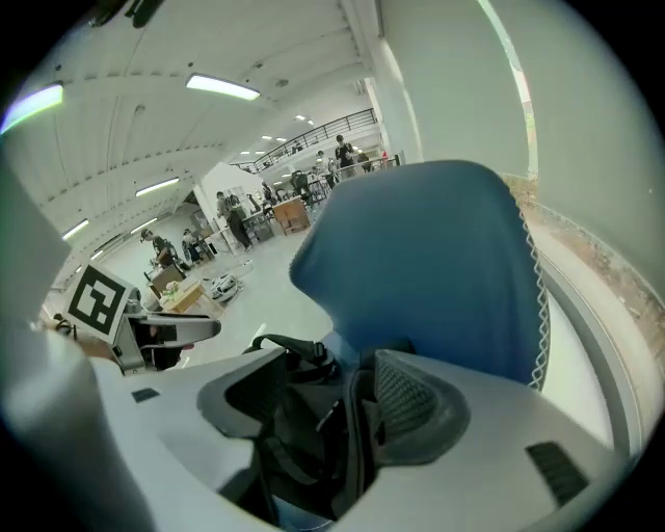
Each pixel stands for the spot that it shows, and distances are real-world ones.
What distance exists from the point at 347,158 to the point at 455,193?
392.1 centimetres

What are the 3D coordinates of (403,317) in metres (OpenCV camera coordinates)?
(0.101, 0.065, 0.209)

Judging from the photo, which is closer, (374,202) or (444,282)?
(444,282)

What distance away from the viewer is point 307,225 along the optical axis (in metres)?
3.61

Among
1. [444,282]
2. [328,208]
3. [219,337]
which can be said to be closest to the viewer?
[444,282]

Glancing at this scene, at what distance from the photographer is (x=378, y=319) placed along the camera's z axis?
0.26m

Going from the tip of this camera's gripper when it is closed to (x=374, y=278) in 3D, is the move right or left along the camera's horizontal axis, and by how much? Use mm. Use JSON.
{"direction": "right", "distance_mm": 70}

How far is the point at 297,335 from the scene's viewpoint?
105.4 cm

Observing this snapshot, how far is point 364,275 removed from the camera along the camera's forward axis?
0.25 m

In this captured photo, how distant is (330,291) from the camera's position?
33.3cm

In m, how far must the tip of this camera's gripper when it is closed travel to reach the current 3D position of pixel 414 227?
0.15

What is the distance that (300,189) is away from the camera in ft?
13.26

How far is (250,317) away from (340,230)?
149.4 centimetres

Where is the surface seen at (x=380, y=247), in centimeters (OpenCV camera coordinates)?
(6.5, -3.2, 20.6)

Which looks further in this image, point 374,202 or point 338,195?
point 338,195

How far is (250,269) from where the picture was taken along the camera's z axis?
8.214 ft

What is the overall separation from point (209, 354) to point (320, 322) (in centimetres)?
110.0

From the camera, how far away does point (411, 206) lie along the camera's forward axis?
0.16m

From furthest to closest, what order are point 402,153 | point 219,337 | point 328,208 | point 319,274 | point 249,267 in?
point 249,267, point 402,153, point 219,337, point 319,274, point 328,208

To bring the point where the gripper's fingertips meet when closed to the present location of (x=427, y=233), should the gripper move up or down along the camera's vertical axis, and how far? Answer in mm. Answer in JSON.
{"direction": "up", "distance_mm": 93}

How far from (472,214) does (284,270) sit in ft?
6.79

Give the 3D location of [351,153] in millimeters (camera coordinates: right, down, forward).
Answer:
(432, -2733, 3108)

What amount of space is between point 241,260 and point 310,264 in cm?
344.5

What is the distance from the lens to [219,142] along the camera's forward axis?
2564 mm

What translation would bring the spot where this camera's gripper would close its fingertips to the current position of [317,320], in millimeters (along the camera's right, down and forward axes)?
(-106, 304, 1009)

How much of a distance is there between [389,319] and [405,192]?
183 millimetres

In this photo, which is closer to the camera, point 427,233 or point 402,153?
point 427,233
